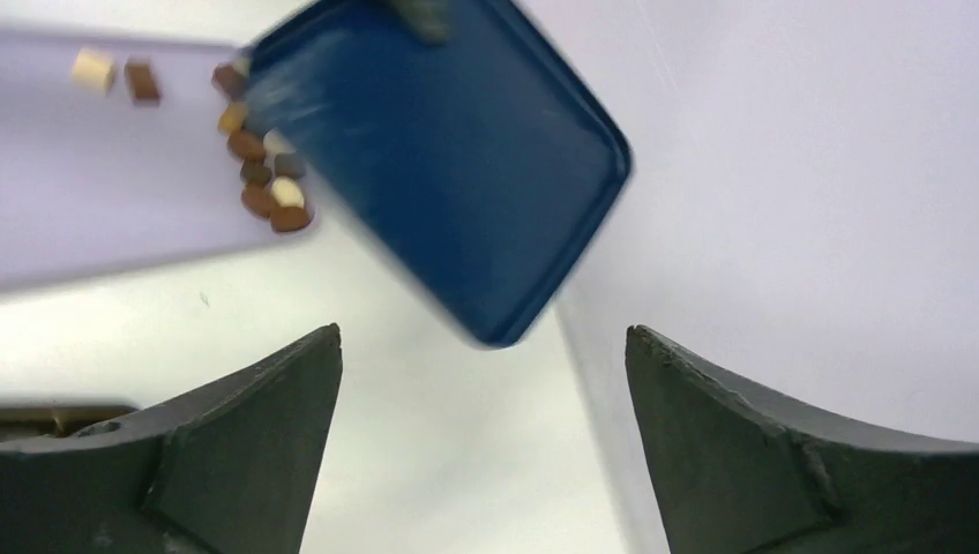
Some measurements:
| the dark blue lid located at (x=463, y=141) separation from fingertips | 15.5 centimeters. |
| the lilac tray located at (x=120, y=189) left/right of gripper | Left. |
| the lilac tray along-axis distance ahead of gripper | 23.3 centimeters. |
